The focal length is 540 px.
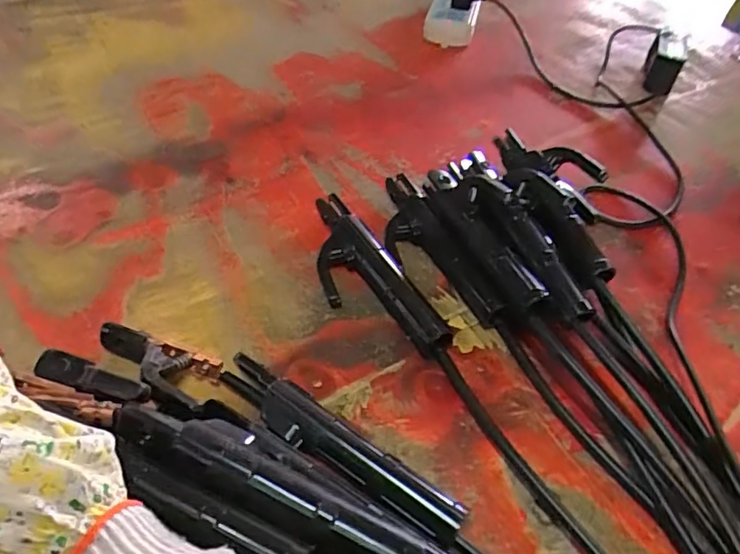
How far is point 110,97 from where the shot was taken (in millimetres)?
685

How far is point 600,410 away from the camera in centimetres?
41.5

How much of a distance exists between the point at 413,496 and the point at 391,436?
60 millimetres

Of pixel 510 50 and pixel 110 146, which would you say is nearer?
pixel 110 146

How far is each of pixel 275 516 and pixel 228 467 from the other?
3.9cm

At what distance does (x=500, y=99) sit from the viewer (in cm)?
73.7

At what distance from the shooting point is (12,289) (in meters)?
0.447

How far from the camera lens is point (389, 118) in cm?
69.3

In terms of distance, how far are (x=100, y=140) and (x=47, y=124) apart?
0.071 m

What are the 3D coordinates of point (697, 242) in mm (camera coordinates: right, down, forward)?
(336, -36, 555)

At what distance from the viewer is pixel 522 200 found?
477 mm

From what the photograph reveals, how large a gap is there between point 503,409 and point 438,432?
0.180 feet

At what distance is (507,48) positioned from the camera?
83.5 cm

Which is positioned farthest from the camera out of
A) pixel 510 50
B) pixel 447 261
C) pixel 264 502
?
pixel 510 50

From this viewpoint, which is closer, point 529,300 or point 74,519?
point 74,519

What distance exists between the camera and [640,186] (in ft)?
2.064

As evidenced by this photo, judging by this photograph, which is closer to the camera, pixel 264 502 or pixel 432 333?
pixel 264 502

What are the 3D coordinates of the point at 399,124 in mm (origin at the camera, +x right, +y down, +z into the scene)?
(39, -197, 699)

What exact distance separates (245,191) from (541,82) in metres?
0.457

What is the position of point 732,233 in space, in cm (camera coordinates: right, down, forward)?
(38.7, -4.6, 57.6)

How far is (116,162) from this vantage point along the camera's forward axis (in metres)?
0.585

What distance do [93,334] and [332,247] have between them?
206mm

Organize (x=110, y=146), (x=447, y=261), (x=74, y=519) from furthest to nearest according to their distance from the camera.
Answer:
(x=110, y=146) → (x=447, y=261) → (x=74, y=519)
